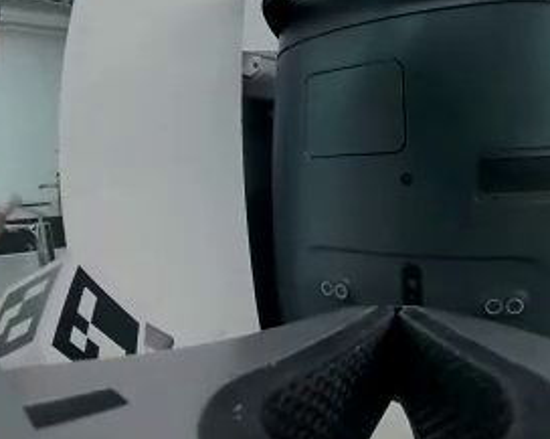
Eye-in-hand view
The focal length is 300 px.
line length the spot at pixel (362, 51) to the spot at pixel (391, 284) (cm):
32
the spot at pixel (362, 51) or the spot at pixel (219, 57) farther away:
spot at pixel (219, 57)
the spot at pixel (215, 174) depth estimate (cm):
46
closer one (the spot at pixel (506, 15), the spot at pixel (391, 284)):
spot at pixel (506, 15)
direct distance the spot at pixel (284, 294)–the spot at pixel (506, 15) (cm):
54
camera depth of the spot at pixel (443, 280) (cm):
34
the spot at pixel (284, 294) observed depth (cm):
55
